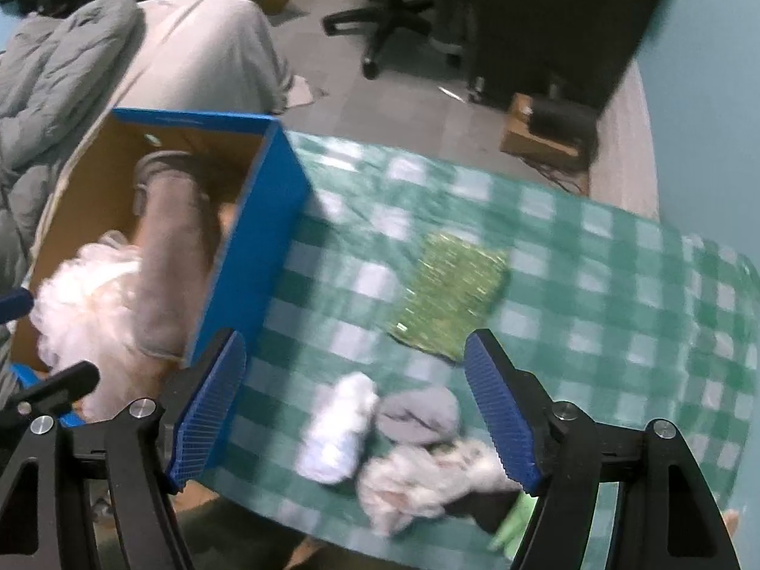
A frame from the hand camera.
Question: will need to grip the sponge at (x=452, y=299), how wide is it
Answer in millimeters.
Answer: around 75 millimeters

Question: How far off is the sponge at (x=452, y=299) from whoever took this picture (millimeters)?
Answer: around 308 millimeters

